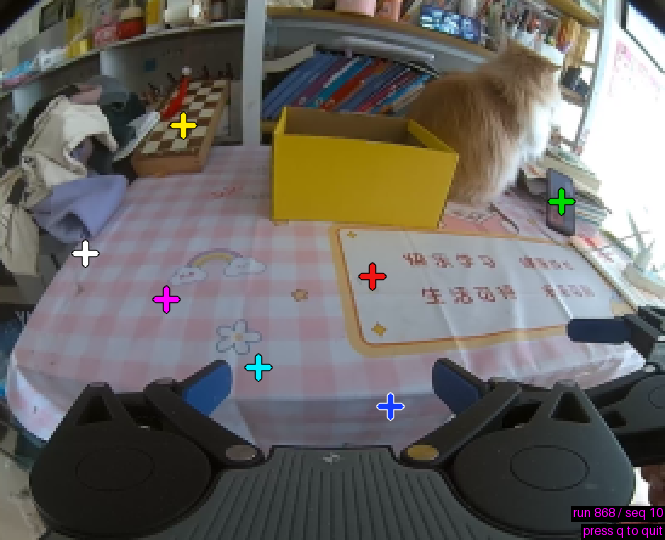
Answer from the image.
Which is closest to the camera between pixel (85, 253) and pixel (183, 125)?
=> Pixel (85, 253)
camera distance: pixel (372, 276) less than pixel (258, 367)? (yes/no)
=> No
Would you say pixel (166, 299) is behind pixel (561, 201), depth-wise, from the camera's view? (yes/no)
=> No
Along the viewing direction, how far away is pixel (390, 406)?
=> 24.0 cm
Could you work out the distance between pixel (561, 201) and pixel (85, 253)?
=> 87.0 cm
